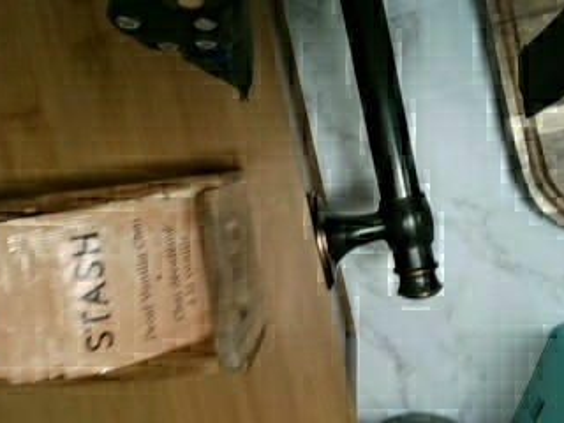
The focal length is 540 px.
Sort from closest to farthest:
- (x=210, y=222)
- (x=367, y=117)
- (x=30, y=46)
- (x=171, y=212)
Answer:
(x=210, y=222) → (x=171, y=212) → (x=30, y=46) → (x=367, y=117)

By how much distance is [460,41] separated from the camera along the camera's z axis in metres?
0.354

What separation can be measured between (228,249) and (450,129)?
216mm

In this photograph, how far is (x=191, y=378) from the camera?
271 millimetres

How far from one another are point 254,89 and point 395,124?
83mm

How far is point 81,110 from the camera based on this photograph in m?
0.260

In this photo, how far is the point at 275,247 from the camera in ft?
0.845

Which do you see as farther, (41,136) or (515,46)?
(515,46)

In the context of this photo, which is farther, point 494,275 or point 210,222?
point 494,275

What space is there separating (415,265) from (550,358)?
0.464 feet

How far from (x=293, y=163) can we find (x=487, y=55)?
0.181 meters

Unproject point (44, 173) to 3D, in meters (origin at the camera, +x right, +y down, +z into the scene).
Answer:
(-0.117, -0.019, 0.267)

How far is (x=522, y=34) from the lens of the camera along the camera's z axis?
1.099 ft

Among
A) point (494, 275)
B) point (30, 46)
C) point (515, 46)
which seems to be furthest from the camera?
point (494, 275)

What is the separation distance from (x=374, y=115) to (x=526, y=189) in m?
0.127

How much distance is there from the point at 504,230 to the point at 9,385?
0.999 feet

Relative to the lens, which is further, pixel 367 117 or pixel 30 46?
pixel 367 117

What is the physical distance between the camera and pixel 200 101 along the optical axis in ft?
0.827

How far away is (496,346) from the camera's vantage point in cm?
38.0

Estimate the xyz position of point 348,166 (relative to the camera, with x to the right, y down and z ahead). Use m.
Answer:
(0.046, -0.031, 0.375)

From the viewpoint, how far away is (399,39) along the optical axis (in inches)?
14.11

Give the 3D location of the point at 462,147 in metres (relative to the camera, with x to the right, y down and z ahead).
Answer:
(0.120, -0.043, 0.364)

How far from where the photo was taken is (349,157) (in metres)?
0.374
